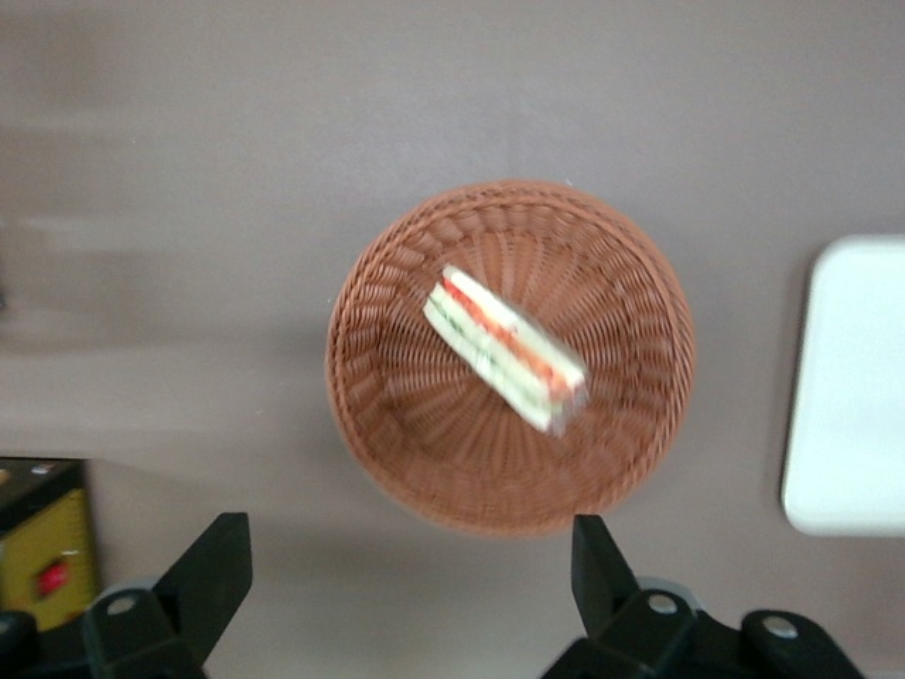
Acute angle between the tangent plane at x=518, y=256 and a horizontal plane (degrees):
1
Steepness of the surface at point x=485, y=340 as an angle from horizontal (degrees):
43
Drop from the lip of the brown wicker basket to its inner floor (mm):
48
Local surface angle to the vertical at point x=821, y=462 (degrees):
90
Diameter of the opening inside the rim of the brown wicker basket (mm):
275
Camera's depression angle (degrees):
79
